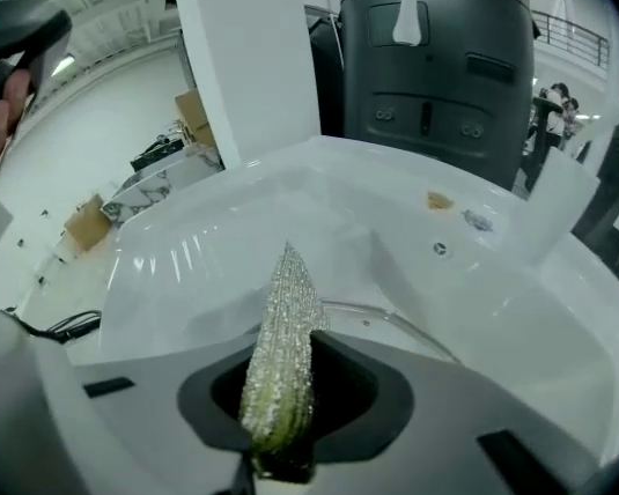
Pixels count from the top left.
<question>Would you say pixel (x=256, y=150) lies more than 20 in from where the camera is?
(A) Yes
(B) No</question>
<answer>B</answer>
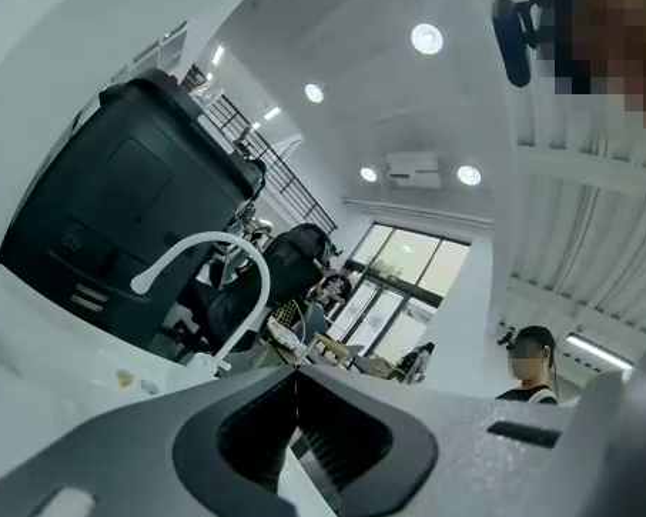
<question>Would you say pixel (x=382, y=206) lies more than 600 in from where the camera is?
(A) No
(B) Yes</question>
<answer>A</answer>
